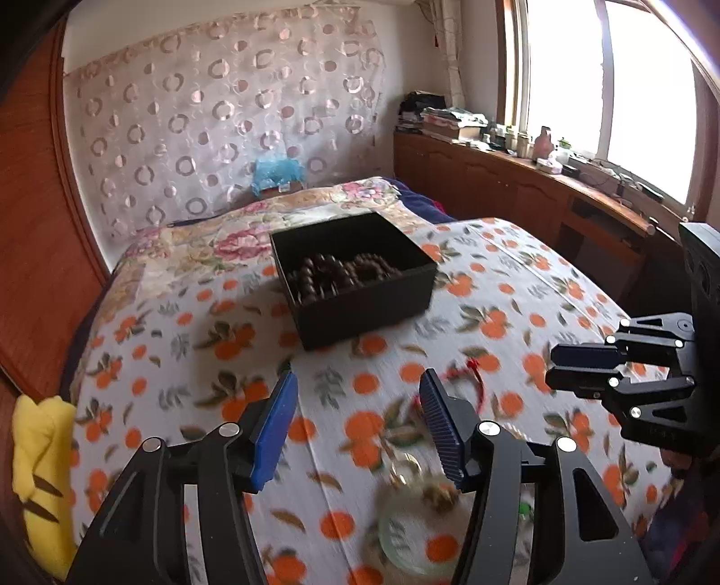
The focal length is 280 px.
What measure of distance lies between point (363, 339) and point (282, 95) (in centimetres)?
198.7

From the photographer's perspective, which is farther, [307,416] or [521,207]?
[521,207]

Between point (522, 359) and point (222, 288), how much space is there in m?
0.33

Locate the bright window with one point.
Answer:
(630, 90)

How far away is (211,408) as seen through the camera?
19.0 cm

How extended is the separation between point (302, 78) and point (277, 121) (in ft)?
1.23

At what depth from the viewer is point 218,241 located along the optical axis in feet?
3.37

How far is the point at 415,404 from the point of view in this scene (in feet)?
0.65

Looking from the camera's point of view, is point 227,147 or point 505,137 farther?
point 227,147

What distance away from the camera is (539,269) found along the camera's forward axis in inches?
13.00

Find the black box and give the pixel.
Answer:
(356, 279)

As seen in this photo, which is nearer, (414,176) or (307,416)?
(307,416)

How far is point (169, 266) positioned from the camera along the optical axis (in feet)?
2.93

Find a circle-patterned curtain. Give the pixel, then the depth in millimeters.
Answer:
[225, 113], 1359 millimeters

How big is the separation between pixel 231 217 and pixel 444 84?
1832mm

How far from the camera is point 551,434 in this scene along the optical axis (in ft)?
0.54

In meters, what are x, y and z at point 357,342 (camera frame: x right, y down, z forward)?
(-0.001, 0.032, 0.244)

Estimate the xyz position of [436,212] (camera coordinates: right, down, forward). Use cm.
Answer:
(34.4, -41.9, 115.9)

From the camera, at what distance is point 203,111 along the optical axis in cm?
127.4

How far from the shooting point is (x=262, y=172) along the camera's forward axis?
1.74 meters
